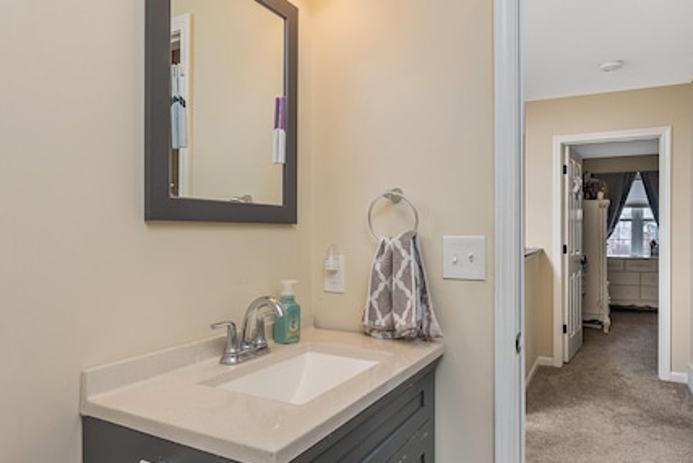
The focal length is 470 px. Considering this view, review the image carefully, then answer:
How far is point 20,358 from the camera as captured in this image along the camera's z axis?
2.87 ft

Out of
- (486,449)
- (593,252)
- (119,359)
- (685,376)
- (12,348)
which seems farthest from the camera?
(593,252)

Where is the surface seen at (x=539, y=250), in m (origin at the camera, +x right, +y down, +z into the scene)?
(1.62, 0.16, 3.84)

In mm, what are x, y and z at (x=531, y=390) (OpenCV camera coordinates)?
(1385, 1187, 3432)

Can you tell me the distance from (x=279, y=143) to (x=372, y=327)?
25.0 inches

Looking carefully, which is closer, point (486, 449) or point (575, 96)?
point (486, 449)

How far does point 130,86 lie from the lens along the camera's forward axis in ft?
3.49

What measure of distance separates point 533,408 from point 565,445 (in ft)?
1.72

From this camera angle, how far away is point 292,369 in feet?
4.36

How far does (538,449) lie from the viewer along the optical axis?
2.54m

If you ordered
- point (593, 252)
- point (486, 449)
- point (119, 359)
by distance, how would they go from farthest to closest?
point (593, 252)
point (486, 449)
point (119, 359)

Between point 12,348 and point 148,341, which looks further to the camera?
point 148,341

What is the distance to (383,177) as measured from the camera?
1469 millimetres

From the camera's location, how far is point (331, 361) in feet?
4.40

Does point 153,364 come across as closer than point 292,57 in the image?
Yes

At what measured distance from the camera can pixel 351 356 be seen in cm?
131

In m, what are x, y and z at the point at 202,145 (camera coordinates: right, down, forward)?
(-0.38, -0.22, 1.24)

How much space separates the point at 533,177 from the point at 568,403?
1.90 metres

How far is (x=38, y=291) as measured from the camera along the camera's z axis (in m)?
0.90

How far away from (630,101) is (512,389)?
349cm

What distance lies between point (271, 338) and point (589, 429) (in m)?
2.33

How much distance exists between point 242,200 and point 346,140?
0.41 meters

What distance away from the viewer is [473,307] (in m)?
1.33
